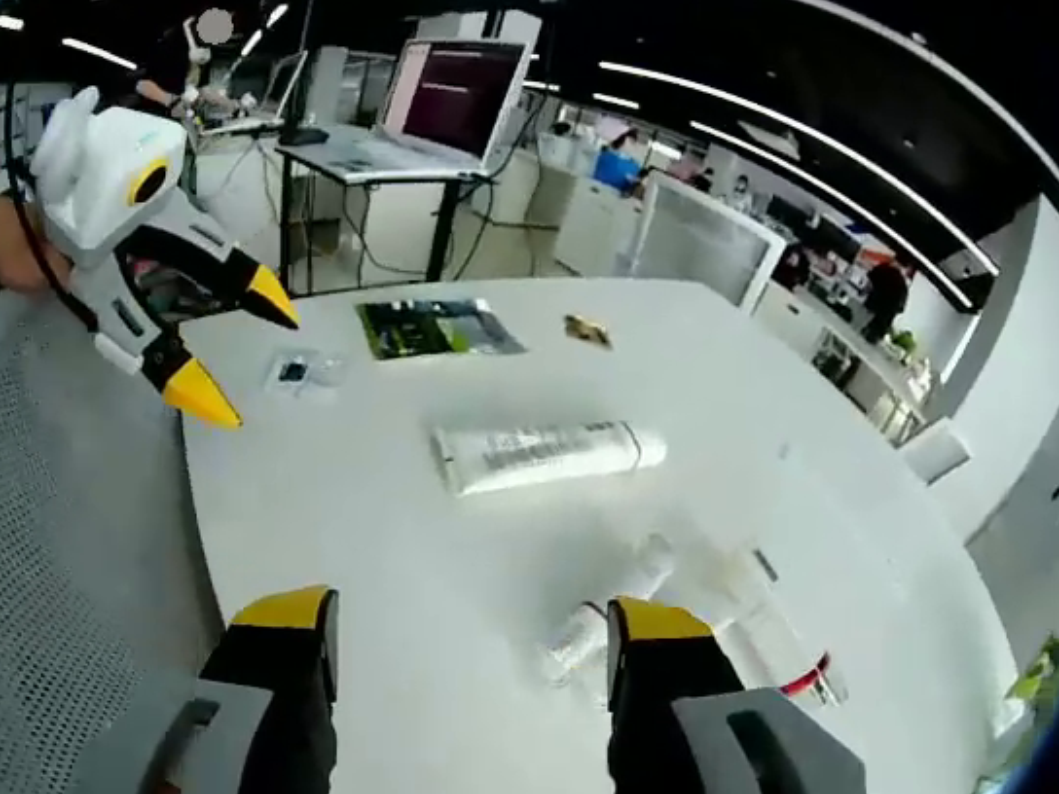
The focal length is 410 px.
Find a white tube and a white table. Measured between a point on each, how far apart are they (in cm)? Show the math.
White tube: pixel (546, 450), depth ~ 29.1 cm
White table: pixel (388, 543), depth ~ 23.2 cm
Offset in the image plane ~ 11.4 cm
Depth offset = 29.1 - 23.2 = 5.9 cm
Straight-line distance = sqrt(offset in the image plane**2 + depth offset**2) = sqrt(11.4**2 + 5.9**2) = 12.8 cm
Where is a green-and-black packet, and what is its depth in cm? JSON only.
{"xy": [438, 327], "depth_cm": 42.4}
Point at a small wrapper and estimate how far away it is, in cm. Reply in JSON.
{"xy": [588, 331], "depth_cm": 51.0}
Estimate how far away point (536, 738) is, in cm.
15.9
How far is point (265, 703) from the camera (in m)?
0.055
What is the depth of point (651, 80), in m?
3.417
